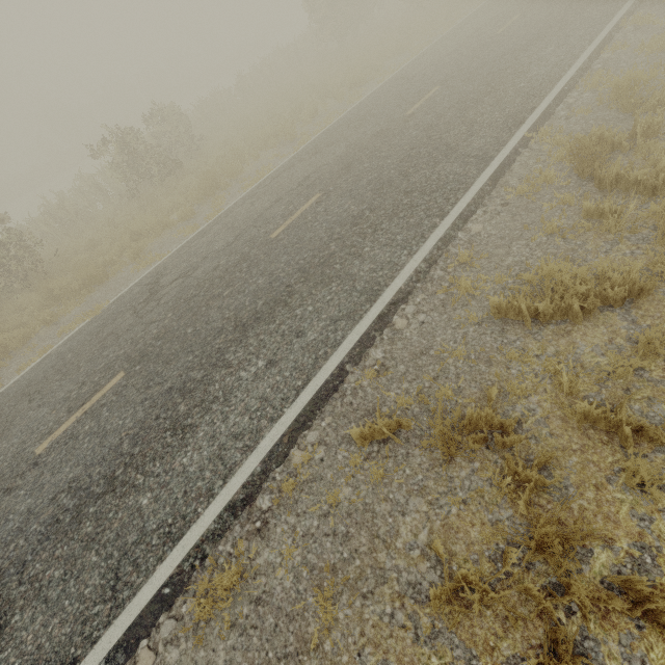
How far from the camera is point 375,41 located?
19.0 metres

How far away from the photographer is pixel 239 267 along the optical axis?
23.7 feet

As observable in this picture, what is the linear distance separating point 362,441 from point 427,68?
1400cm

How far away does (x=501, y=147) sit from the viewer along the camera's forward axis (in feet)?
22.3

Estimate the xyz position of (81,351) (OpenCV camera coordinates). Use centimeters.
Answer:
(-560, 43, 741)

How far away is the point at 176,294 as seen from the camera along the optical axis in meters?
7.49

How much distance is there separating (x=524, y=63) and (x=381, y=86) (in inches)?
219

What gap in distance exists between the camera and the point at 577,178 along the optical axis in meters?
5.60

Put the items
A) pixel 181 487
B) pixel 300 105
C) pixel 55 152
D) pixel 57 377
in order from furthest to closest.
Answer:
pixel 55 152
pixel 300 105
pixel 57 377
pixel 181 487

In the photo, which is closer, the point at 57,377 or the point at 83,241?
the point at 57,377

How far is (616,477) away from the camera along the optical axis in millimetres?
2881

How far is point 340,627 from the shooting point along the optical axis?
288 cm

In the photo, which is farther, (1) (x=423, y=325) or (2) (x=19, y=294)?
(2) (x=19, y=294)

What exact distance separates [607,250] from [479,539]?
159 inches

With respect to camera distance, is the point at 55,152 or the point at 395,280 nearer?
the point at 395,280

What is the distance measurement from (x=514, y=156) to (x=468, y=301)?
12.9 feet

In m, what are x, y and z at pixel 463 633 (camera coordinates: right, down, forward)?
(1.02, 2.34, 2.59)

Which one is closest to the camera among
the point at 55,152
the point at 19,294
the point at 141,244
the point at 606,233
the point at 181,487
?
the point at 181,487

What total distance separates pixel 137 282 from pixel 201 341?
14.9 ft

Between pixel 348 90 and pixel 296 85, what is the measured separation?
593 centimetres

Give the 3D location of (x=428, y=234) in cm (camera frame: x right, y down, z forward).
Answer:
(167, -171, 578)
